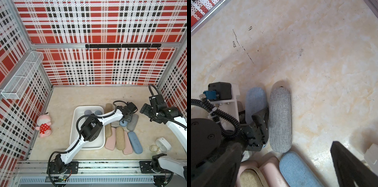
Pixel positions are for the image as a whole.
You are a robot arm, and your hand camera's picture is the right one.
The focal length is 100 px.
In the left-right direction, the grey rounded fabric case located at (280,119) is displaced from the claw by 0.5 in left.
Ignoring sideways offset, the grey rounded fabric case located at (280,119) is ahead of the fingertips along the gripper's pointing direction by 6.1 in.
